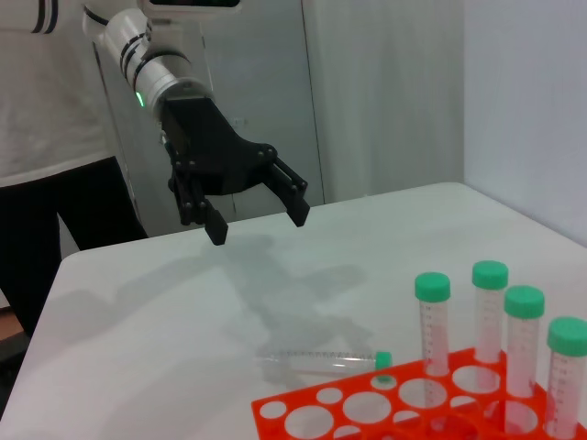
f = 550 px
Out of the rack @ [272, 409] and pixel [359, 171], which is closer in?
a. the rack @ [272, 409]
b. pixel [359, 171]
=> a. the rack @ [272, 409]
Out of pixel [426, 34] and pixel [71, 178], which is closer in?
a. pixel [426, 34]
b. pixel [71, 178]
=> a. pixel [426, 34]
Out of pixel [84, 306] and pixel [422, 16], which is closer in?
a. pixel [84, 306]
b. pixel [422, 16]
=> a. pixel [84, 306]
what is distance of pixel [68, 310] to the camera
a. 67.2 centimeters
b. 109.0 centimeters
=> a. 67.2 centimeters
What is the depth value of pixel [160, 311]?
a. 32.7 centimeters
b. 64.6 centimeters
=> b. 64.6 centimeters
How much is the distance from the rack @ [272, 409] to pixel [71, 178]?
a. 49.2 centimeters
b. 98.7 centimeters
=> b. 98.7 centimeters
